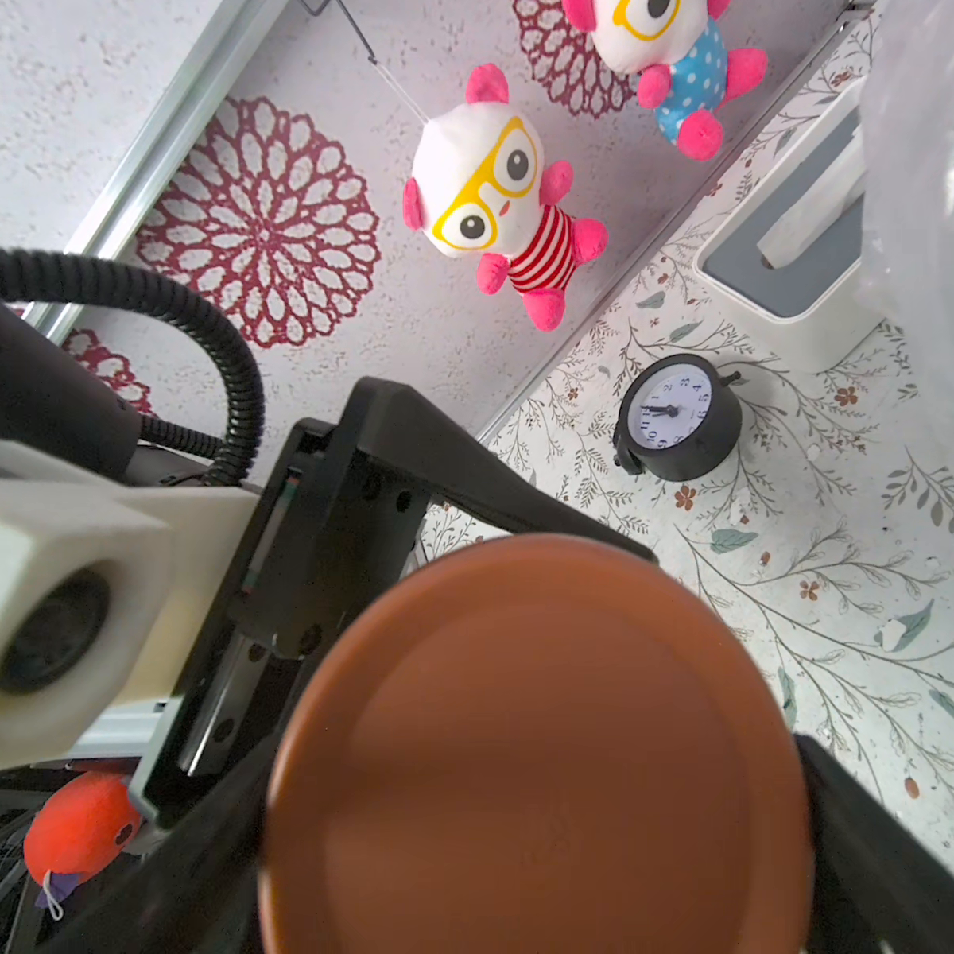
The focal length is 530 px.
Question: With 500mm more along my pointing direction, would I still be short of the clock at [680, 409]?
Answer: no

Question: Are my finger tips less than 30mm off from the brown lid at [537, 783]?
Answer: yes

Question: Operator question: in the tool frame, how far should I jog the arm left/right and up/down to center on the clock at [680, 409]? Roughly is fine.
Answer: 105mm to the right / 57mm down

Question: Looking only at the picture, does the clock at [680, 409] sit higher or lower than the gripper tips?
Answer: higher

